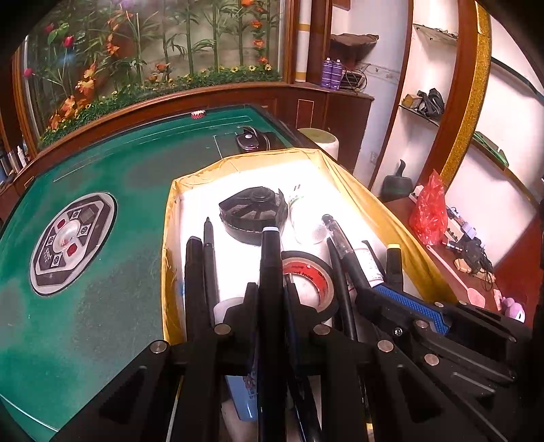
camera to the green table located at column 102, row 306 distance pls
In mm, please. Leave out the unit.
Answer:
145
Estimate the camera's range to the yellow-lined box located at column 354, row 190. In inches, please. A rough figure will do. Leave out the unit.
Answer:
8
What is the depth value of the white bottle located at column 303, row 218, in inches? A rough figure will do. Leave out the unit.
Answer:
8
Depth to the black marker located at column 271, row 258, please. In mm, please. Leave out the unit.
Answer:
130
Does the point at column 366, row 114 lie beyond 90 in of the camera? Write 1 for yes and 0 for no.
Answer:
0
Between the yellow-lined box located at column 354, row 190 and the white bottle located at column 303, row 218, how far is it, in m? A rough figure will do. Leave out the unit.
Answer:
0.07
